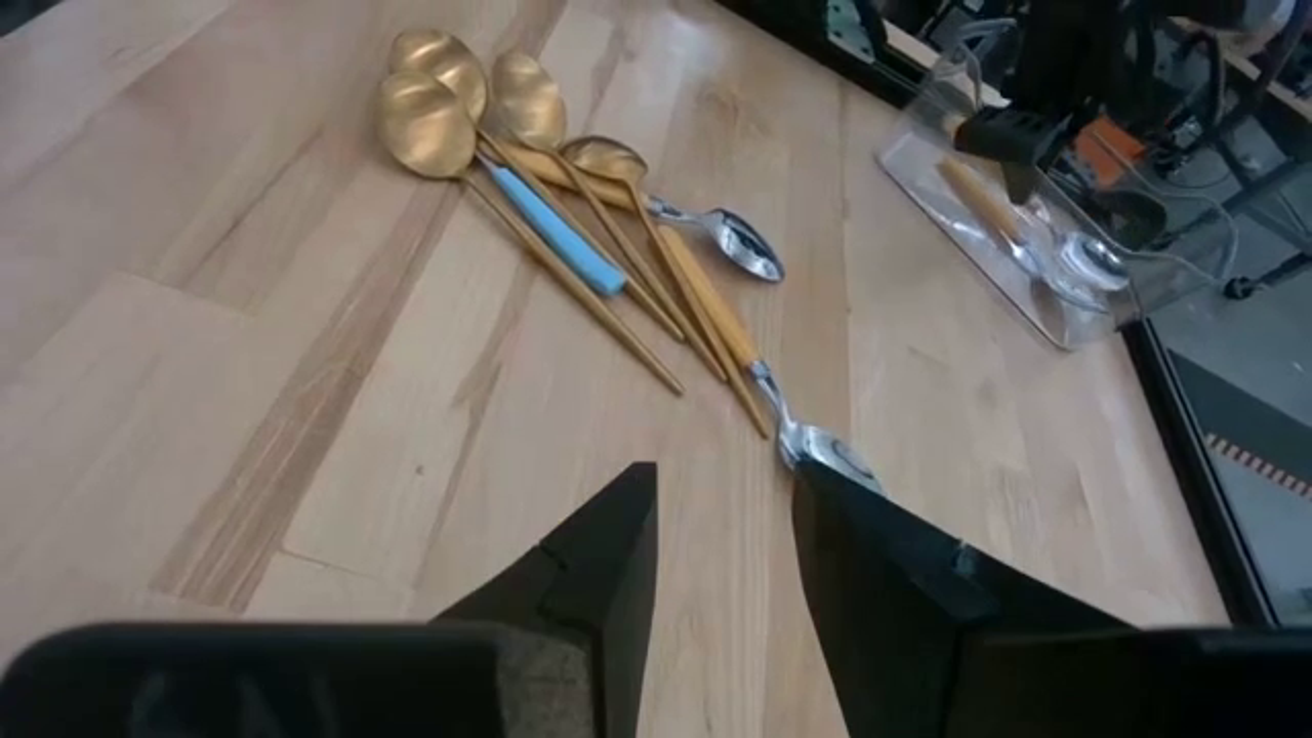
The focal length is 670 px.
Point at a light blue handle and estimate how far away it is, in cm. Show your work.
Pixel: (603, 277)
Opposite edges: (492, 174), (618, 291)
Apparent span = √((618 - 492)² + (291 - 174)²) = 172 px
Physical span ≈ 8.9 cm
Distance from the camera = focal length × physical span / apparent span = 670 × 8.9 / 172 = 34.7 cm
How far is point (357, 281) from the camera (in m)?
0.28
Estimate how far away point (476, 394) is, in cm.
27.3
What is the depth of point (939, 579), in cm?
6.6
